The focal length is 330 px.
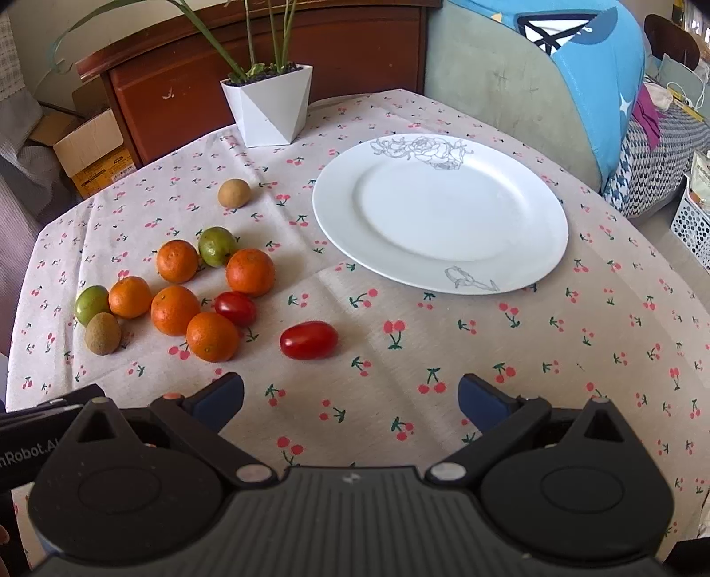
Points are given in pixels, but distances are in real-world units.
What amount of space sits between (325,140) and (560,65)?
29.7cm

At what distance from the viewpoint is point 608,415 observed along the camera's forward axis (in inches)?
2.57

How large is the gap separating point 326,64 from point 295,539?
19.46 inches

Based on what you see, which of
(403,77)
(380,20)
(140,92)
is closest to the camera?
(140,92)

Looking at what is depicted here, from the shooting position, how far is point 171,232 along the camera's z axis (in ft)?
0.853

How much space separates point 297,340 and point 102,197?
348 millimetres

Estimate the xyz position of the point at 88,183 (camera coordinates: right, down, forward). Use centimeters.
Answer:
(-46.1, -20.2, 41.8)

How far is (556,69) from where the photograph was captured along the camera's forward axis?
25.6 centimetres

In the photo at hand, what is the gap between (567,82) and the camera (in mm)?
253

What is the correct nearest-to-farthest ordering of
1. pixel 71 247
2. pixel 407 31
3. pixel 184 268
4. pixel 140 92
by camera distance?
pixel 184 268 → pixel 71 247 → pixel 140 92 → pixel 407 31

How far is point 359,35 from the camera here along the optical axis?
1.169 feet

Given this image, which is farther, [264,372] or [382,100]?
[382,100]

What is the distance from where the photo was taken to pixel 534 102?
314 millimetres

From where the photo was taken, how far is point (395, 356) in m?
0.183

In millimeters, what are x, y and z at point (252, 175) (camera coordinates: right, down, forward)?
(-95, -119, 296)

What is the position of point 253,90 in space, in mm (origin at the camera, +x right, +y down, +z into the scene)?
(-99, -212, 279)

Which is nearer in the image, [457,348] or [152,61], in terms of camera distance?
[457,348]

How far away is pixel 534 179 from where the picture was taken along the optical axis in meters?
0.258

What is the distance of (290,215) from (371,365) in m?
0.145

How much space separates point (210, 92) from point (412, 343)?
15.19 inches

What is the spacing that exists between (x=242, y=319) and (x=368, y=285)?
8.1 centimetres

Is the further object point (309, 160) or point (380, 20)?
point (380, 20)

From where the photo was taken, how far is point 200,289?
0.712 ft
